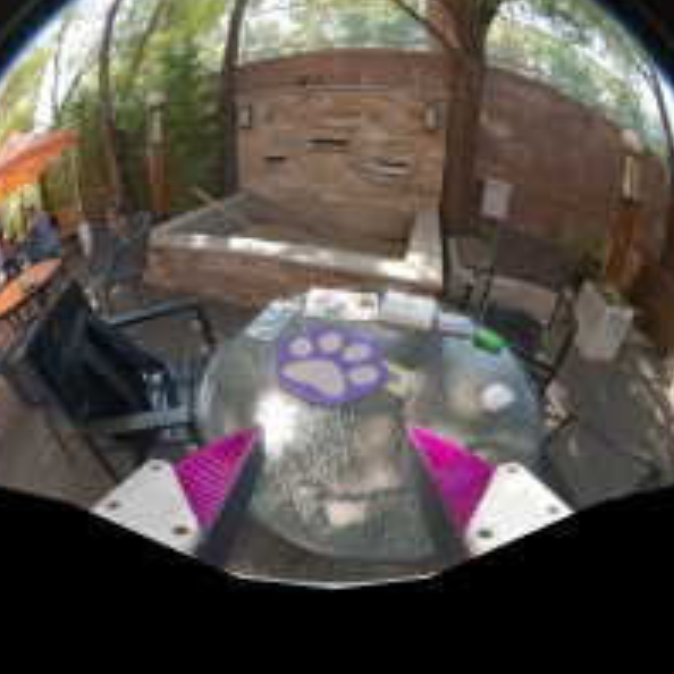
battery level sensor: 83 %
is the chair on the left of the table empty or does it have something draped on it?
it has some dark fabric draped over its back.

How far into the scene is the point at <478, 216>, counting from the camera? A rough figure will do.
3.0 m

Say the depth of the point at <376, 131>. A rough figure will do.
2.7 m

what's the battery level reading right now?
83 percent

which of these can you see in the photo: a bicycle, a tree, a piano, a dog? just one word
tree

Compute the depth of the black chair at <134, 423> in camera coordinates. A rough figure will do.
0.6 m

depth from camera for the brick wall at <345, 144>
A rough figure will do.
2.8 m

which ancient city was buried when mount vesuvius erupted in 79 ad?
pompeii

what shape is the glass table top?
the table top is round.

